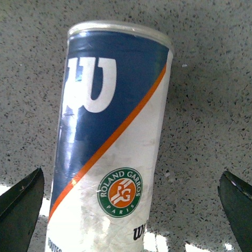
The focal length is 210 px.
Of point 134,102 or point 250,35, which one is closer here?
point 134,102

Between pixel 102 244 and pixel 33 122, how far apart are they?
0.136m

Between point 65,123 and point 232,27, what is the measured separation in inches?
5.98

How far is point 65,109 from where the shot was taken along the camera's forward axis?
4.67 inches

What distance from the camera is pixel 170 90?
0.181m

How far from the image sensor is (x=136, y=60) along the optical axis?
0.361ft

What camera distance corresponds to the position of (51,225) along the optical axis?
125mm

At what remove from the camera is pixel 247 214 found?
0.084m

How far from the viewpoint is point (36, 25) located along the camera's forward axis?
200 mm

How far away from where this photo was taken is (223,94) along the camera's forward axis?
175 millimetres

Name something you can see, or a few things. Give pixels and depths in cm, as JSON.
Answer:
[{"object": "can", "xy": [111, 147], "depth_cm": 11.3}]

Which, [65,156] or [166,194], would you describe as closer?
[65,156]

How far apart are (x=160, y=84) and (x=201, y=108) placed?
0.237 feet

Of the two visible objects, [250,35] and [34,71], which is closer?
[250,35]

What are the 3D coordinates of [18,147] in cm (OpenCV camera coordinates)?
(-11.0, 2.2, 20.6)

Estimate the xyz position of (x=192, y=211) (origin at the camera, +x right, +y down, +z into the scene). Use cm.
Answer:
(5.7, 7.3, 18.1)

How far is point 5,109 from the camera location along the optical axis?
208mm
